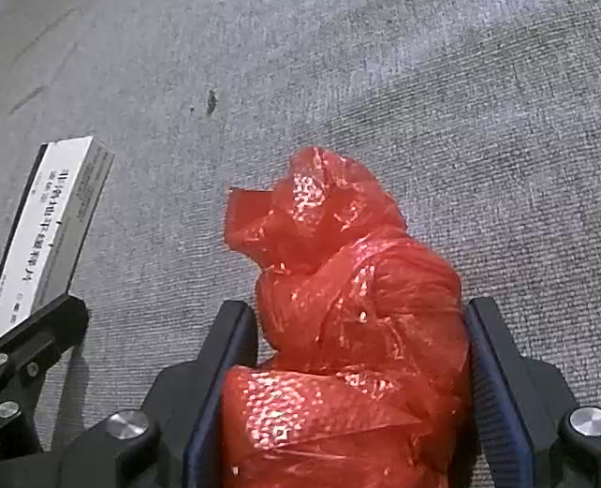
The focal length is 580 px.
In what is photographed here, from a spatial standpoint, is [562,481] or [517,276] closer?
[562,481]

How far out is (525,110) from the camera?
0.14 m

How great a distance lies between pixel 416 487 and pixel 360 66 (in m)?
0.13

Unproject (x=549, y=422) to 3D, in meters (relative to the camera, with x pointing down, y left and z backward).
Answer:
(0.028, -0.037, -0.079)

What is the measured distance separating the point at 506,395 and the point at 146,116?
0.20m

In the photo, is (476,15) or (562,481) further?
(476,15)

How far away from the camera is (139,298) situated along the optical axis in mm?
197

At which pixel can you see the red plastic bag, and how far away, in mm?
[345, 401], 93 mm

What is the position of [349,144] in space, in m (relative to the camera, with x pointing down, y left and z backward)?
(-0.029, -0.014, -0.167)

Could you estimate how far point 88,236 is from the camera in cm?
23.1

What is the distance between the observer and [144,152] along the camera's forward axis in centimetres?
23.0

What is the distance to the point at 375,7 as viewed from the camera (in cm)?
18.3

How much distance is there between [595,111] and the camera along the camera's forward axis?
4.93 inches

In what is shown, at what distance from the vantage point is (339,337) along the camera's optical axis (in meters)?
0.10

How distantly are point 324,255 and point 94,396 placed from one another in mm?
124

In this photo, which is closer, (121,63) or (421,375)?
(421,375)

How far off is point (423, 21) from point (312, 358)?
116 millimetres

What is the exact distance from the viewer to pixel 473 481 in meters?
0.11
